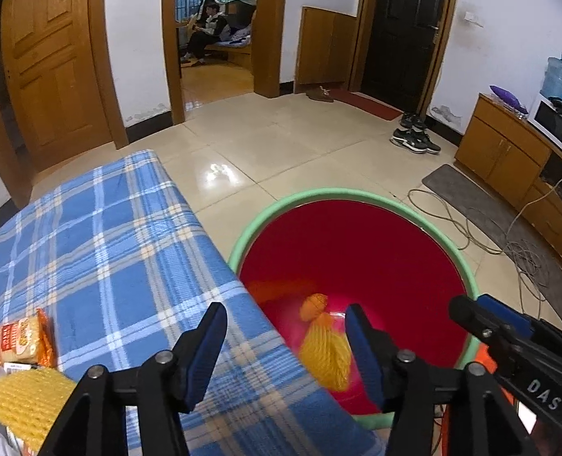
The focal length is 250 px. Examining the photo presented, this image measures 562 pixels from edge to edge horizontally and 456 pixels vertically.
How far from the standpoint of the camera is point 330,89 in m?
2.336

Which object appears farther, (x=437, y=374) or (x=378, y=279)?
(x=378, y=279)

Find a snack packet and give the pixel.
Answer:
(22, 341)

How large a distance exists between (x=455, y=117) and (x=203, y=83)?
2.596 meters

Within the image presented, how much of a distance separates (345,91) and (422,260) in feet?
8.699

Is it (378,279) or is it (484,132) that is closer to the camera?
(378,279)

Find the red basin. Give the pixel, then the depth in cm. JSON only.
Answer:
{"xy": [353, 251], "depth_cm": 33.0}

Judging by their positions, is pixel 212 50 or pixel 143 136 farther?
pixel 212 50

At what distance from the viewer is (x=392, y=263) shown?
311mm

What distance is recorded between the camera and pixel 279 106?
1.874 meters

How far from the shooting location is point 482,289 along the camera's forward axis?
0.780m

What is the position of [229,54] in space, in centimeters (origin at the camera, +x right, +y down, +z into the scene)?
(-81.3, -272.5, 320.4)

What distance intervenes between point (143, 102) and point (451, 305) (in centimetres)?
183.4

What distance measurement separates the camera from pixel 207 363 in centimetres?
8.4

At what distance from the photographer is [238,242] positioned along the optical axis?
0.235 meters

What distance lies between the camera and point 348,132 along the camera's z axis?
160.6cm

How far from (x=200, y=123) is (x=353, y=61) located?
175.3cm

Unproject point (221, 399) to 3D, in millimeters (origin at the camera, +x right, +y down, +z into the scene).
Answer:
(-37, 103, 123)

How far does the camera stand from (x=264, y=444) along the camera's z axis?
0.105 m
